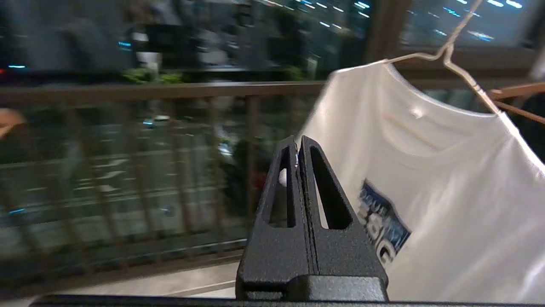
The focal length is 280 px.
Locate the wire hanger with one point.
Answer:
(462,70)

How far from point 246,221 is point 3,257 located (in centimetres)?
87.1

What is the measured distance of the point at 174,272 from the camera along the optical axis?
1.167m

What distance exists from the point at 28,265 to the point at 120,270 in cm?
30.9

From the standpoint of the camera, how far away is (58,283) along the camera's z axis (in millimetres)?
1070

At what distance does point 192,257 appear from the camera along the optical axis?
1176mm

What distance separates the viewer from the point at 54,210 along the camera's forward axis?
93.0 cm

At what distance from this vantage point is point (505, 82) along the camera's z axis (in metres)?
1.065

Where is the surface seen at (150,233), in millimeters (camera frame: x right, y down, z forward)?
(-479, 296, 1070)

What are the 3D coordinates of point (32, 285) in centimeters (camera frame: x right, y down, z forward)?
(-92.4, 49.3, 105.2)

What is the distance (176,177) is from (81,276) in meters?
0.594

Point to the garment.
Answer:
[447, 191]

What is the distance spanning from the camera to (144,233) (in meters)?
1.065

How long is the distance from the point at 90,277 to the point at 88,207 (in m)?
0.341

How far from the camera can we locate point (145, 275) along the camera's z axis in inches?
44.73

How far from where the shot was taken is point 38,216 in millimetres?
928
